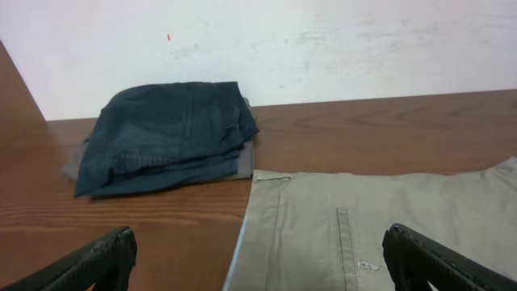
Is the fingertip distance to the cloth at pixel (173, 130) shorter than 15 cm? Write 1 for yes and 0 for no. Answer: 0
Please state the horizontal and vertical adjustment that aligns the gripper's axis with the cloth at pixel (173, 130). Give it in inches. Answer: left 5.5, then down 3.6
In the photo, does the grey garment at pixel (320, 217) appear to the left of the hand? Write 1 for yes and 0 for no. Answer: 0
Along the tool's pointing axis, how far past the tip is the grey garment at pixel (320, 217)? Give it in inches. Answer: 7.0
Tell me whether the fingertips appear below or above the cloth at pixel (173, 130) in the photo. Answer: below
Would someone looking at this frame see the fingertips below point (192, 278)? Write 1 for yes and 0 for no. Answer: 0
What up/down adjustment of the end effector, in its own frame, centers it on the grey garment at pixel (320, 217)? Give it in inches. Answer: down 5.7
